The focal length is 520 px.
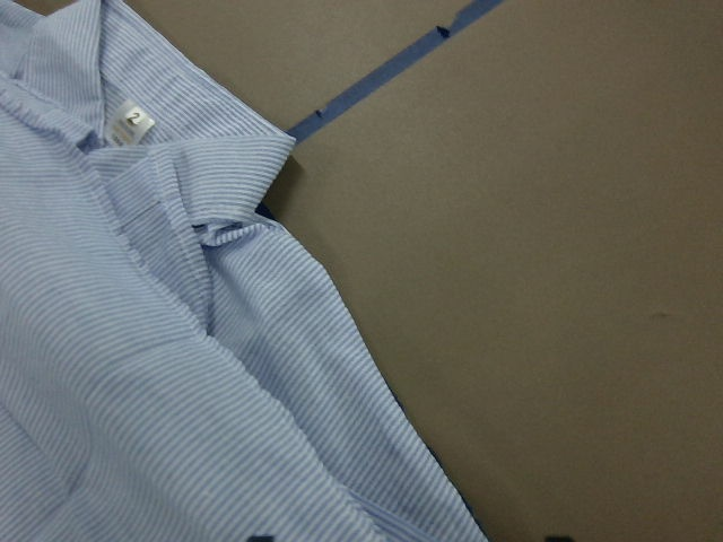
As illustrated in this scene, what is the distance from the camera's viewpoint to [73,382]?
0.179 meters

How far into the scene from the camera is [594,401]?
0.192 metres

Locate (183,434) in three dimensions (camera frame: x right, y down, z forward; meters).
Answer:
(-0.057, 0.052, 0.165)

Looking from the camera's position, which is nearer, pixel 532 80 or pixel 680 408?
pixel 680 408

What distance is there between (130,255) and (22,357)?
56 millimetres

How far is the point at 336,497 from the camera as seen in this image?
0.517 feet

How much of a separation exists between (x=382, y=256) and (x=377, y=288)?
0.014 metres

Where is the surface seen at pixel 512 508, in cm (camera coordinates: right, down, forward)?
(5.3, 8.5, 18.6)

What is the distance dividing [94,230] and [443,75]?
170 mm

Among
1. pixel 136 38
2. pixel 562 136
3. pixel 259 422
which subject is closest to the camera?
pixel 259 422

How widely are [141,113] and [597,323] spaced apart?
0.773 ft

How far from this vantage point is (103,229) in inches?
8.99

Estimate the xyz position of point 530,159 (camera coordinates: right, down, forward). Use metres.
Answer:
(0.072, -0.047, 0.223)

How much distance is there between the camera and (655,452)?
184 mm

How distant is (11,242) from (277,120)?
12.4cm

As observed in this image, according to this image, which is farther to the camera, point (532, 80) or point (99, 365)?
point (532, 80)

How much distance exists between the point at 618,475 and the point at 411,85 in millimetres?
182

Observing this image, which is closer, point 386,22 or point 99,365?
point 99,365

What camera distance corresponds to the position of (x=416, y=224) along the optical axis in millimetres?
224

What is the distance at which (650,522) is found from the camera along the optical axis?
0.177 meters

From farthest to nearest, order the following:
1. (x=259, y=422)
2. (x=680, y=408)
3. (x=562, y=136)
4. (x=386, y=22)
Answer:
(x=386, y=22) → (x=562, y=136) → (x=680, y=408) → (x=259, y=422)

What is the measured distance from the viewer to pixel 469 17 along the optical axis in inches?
9.96

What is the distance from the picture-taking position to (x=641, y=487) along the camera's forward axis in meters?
0.181
